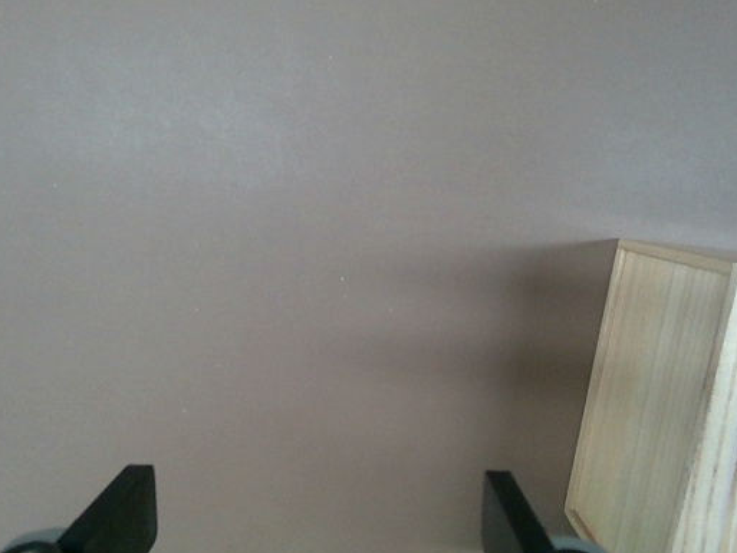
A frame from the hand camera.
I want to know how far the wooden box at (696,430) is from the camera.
46.5 centimeters
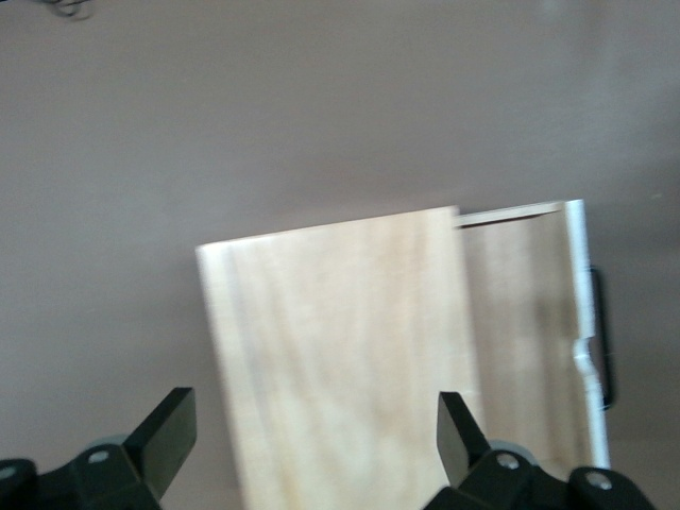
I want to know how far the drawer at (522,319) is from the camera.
60.2 centimeters
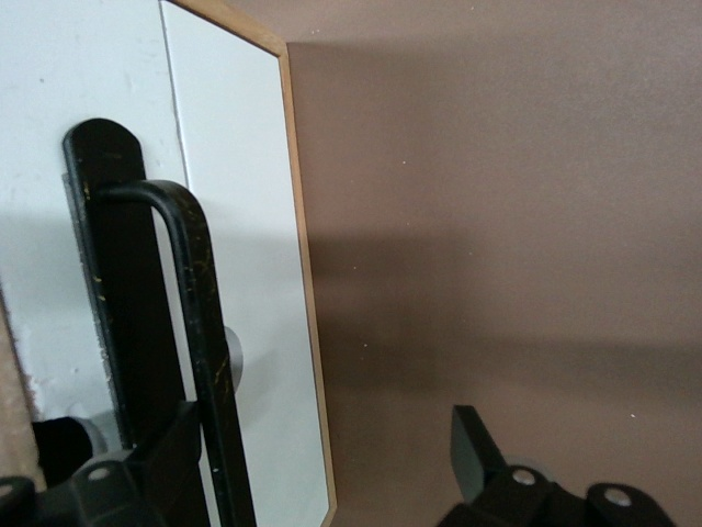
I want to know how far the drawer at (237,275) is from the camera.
22.0 centimeters
